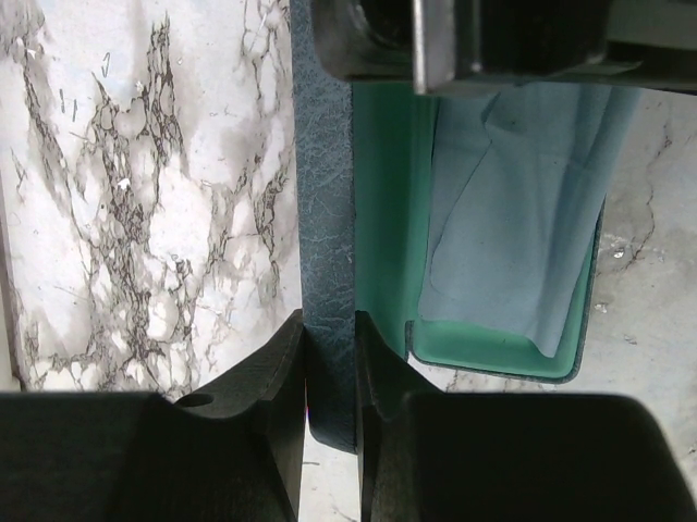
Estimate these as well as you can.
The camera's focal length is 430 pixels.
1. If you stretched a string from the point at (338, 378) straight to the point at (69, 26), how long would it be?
around 236 mm
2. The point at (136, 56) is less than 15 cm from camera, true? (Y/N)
N
